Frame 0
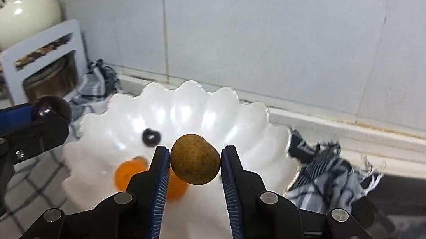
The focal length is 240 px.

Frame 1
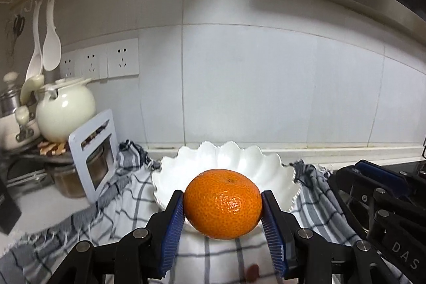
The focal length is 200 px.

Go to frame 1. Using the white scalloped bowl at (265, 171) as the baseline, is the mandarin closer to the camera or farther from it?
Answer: Closer.
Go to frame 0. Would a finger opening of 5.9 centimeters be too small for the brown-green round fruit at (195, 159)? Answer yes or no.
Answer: No.
